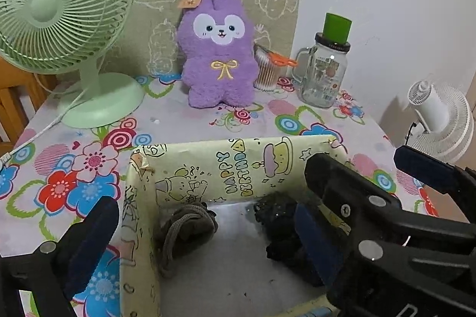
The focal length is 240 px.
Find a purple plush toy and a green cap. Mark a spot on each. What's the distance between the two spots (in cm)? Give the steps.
Purple plush toy: at (214, 33), depth ~ 37.0 cm
Green cap: at (337, 26), depth ~ 34.0 cm
Offset across the image ~ 22.2 cm
Depth offset = 37.0 - 34.0 = 3.0 cm
Straight-line distance = sqrt(offset across the image**2 + depth offset**2) = sqrt(22.2**2 + 3.0**2) = 22.4 cm
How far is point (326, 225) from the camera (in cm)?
8.2
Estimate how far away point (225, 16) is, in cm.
37.9
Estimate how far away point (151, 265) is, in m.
0.15
